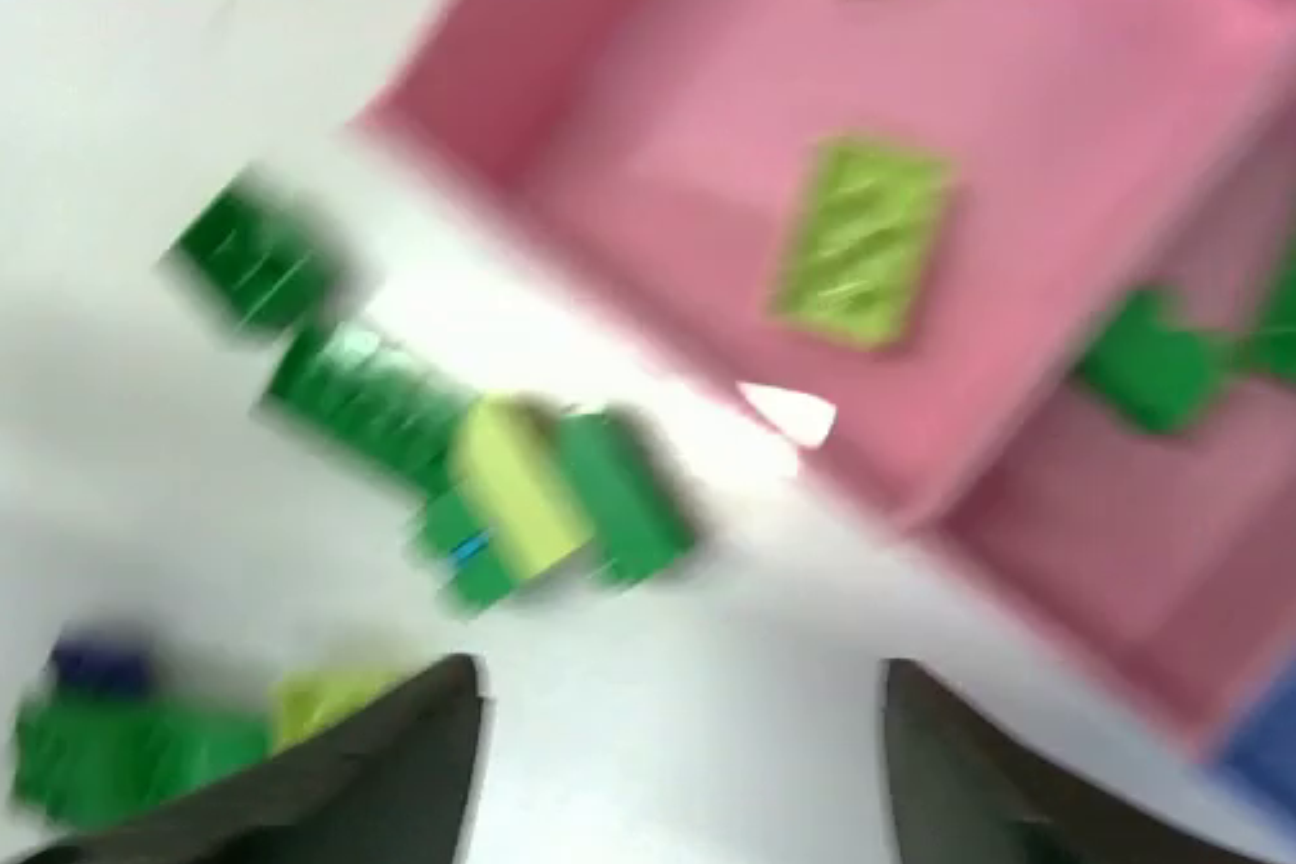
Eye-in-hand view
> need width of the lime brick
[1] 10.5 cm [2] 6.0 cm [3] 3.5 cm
3
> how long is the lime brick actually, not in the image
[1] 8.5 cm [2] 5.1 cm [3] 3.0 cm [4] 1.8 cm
2
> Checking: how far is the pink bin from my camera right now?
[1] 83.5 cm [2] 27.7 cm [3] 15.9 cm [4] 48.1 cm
2
